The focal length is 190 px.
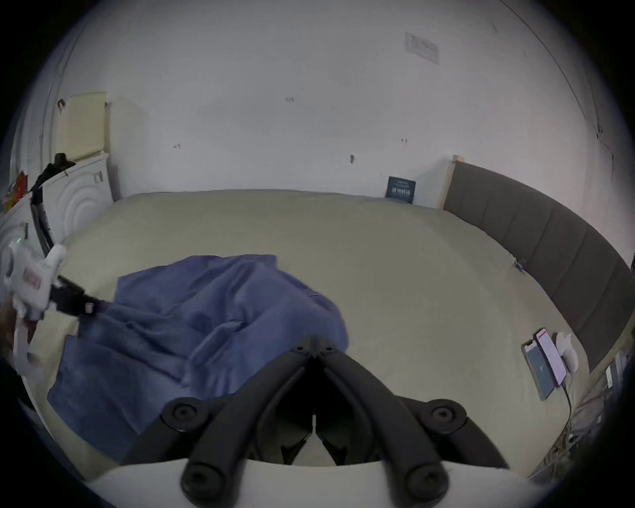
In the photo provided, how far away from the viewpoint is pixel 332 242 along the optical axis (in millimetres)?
434

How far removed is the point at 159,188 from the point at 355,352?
1277mm

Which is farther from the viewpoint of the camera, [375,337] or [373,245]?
[373,245]

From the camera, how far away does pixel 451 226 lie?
0.617 m

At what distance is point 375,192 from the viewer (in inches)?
37.90

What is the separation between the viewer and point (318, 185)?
924 mm

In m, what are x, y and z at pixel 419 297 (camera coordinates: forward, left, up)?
(0.305, -0.185, -0.078)

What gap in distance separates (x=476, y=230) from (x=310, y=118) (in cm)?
88.8

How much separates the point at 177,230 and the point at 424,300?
1.999 feet

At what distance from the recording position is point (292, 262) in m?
0.356

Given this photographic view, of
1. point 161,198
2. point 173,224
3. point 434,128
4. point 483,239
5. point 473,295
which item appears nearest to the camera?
point 473,295

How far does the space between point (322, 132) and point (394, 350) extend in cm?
91.0

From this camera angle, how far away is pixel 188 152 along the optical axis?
748 mm

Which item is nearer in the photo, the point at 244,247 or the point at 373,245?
the point at 244,247

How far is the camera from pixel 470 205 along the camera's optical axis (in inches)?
26.06

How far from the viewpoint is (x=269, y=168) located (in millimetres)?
856

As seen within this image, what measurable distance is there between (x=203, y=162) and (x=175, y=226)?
0.566 meters

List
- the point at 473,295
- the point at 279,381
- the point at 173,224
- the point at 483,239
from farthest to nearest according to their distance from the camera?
1. the point at 483,239
2. the point at 173,224
3. the point at 473,295
4. the point at 279,381

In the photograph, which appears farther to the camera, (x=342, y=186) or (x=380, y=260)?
(x=342, y=186)

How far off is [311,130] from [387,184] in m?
0.489

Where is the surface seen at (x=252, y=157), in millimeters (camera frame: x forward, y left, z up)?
(815, 323, 480)

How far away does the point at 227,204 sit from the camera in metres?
0.608

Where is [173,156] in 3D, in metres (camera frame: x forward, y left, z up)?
(0.741, 0.790, 0.537)
